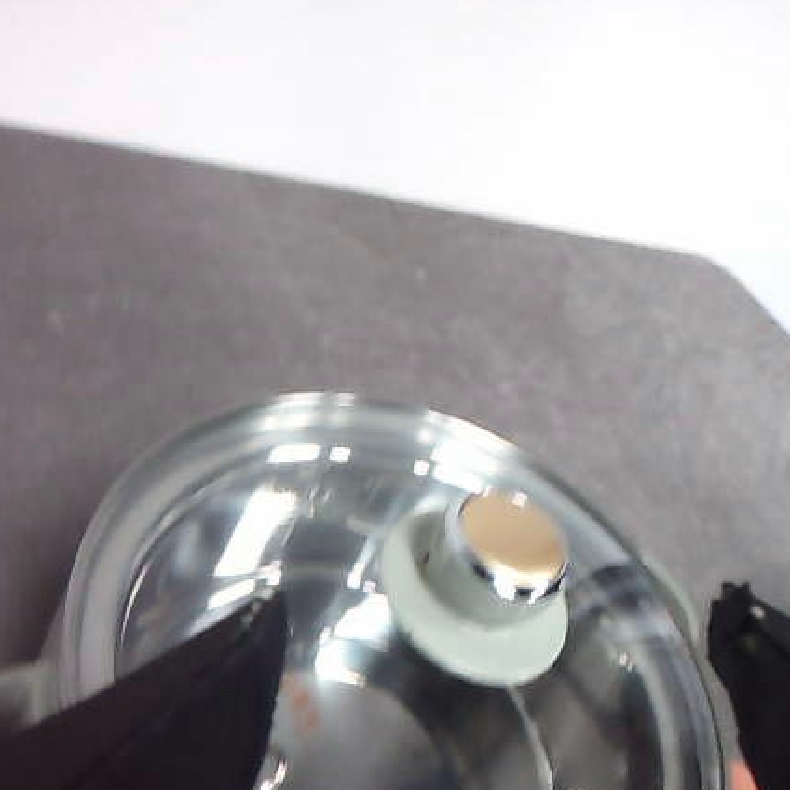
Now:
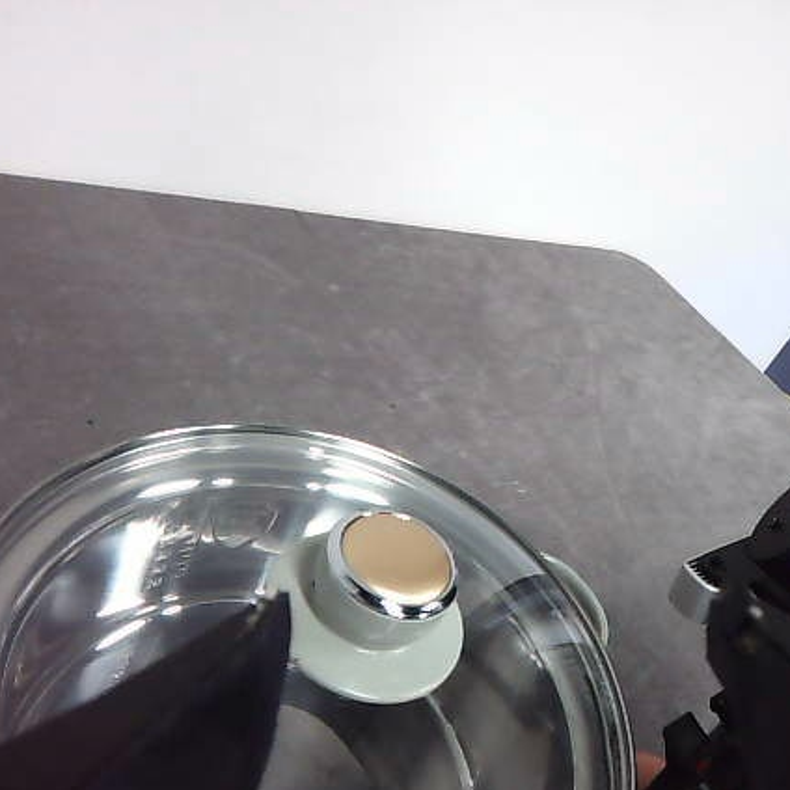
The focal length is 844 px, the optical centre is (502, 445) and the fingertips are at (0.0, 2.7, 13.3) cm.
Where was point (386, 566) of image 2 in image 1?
[504, 544]
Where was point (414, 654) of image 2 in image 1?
[518, 638]
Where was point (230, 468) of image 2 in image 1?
[346, 438]
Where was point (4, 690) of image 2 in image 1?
[125, 636]
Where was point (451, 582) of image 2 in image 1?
[564, 566]
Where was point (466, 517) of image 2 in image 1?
[564, 507]
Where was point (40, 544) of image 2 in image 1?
[158, 504]
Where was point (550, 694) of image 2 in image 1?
[638, 691]
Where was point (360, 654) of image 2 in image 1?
[464, 634]
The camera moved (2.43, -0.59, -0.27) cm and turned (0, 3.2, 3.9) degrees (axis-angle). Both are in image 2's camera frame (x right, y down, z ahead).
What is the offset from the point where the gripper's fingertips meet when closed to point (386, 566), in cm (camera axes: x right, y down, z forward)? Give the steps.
Same point in image 1: (504, 544)
Lens distortion: small
Without the rotation = (504, 544) rotated by (0, -3.2, -3.9) degrees = (464, 545)
Parallax in x = 464 − 386 = 78 px
Pixels from centre = 464 − 502 = -38 px
Depth = (focal length × move right − pixels from centre × move ahead) ÷ parallax = (844 × 2.43 − (-38) × (-0.27)) ÷ 78 = (2050.92 − 10.26) ÷ 78 = 2040.66 ÷ 78 = 26.2 cm
Right of the camera = (x − centre x) × depth ÷ focal length = (386 − 502) × 26.2 ÷ 844 = -3.6 cm
Down from the camera = (y − centre y) × depth ÷ focal length = (566 − 445) × 26.2 ÷ 844 = 3.8 cm
Offset = (right, down, depth) − fingertips = (-3.6, 3.8, 26.2) − (0.0, 2.7, 13.3) = (-3.6, 1.1, 12.9) cm
Would closing now pinch that exact spot? no
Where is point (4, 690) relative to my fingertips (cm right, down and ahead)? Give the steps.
Same point in image 1: (125, 636)
Lens distortion: small
Without the rotation = (125, 636) rotated by (0, -3.2, -3.9) degrees = (81, 669)
Parallax in x = 81 − 4 = 77 px
Pixels from centre = 81 − 502 = -421 px
Depth = (focal length × move right − pixels from centre × move ahead) ÷ parallax = (844 × 2.43 − (-421) × (-0.27)) ÷ 77 = (2050.92 − 113.67) ÷ 77 = 1937.25 ÷ 77 = 25.2 cm
Right of the camera ≈ -14.7 cm
Down from the camera ≈ 7.3 cm
Offset = (right, down, depth) − fingertips = (-14.7, 7.3, 25.2) − (0.0, 2.7, 13.3) = (-14.7, 4.6, 11.9) cm
Would closing now pinch that exact spot? no
